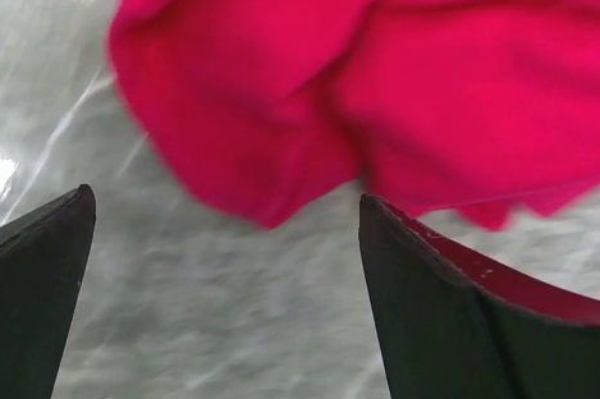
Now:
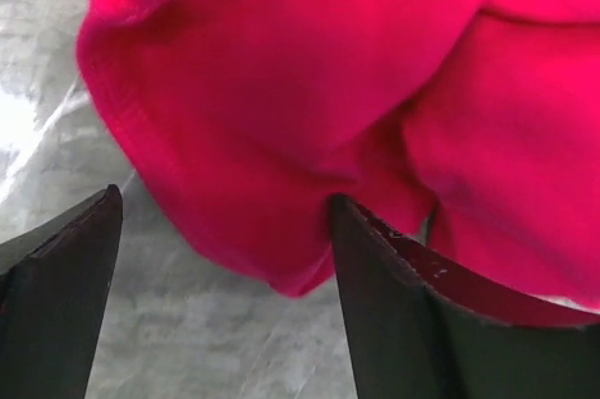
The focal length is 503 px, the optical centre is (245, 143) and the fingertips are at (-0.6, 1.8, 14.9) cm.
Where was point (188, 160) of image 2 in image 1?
[186, 119]
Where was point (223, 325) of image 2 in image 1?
[214, 261]
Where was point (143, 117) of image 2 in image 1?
[152, 90]
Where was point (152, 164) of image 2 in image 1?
[159, 126]
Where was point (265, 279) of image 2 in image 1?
[246, 214]
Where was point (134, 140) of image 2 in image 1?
[146, 108]
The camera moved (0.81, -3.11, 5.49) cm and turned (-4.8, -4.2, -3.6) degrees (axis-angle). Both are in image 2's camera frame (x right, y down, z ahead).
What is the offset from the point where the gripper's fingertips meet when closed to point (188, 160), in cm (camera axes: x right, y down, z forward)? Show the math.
Same point in image 1: (186, 119)
Lens distortion: small
Corrected for the turn = (186, 119) rotated by (4.8, 4.2, 3.6) degrees = (226, 74)
Parallax in y = 74 − 160 = -86 px
Pixels from centre = 74 − 143 = -69 px
Depth = (focal length × move down − pixels from centre × move ahead) ÷ parallax = (503 × (-3.11) − (-69) × 5.49) ÷ (-86) = (-1564.33 − (-378.81)) ÷ (-86) = -1185.52 ÷ (-86) = 13.8 cm
Right of the camera = (x − centre x) × depth ÷ focal length = (188 − 245) × 13.8 ÷ 503 = -1.6 cm
Down from the camera = (y − centre y) × depth ÷ focal length = (160 − 143) × 13.8 ÷ 503 = 0.5 cm
Offset = (right, down, depth) − fingertips = (-1.6, 0.5, 13.8) − (-0.6, 1.8, 14.9) = (-1.0, -1.3, -1.1) cm
Between the fingers? maybe
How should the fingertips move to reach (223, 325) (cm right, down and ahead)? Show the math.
Same point in image 1: (214, 261)
Lens distortion: small
Corrected for the turn = (214, 261) rotated by (4.8, 4.2, 3.6) degrees = (245, 216)
Parallax in y = 216 − 325 = -109 px
Pixels from centre = 216 − 143 = 73 px
Depth = (focal length × move down − pixels from centre × move ahead) ÷ parallax = (503 × (-3.11) − 73 × 5.49) ÷ (-109) = (-1564.33 − 400.77) ÷ (-109) = -1965.1 ÷ (-109) = 18.0 cm
Right of the camera = (x − centre x) × depth ÷ focal length = (223 − 245) × 18.0 ÷ 503 = -0.8 cm
Down from the camera = (y − centre y) × depth ÷ focal length = (325 − 143) × 18.0 ÷ 503 = 6.5 cm
Offset = (right, down, depth) − fingertips = (-0.8, 6.5, 18.0) − (-0.6, 1.8, 14.9) = (-0.2, 4.7, 3.1) cm
Between the fingers? no
